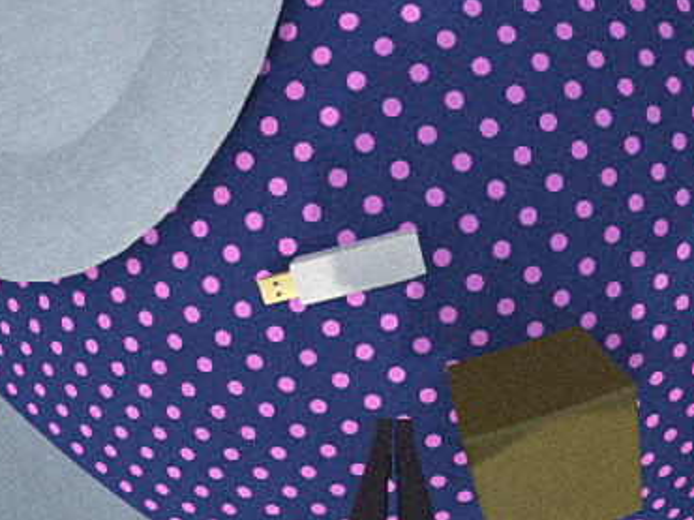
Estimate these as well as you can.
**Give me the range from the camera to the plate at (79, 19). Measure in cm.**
14.7cm.

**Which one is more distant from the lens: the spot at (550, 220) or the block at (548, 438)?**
The spot at (550, 220).

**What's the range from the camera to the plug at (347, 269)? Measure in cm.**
15.1cm.

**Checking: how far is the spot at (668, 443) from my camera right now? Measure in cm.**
16.6cm.

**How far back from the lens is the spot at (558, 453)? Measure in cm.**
11.7cm.

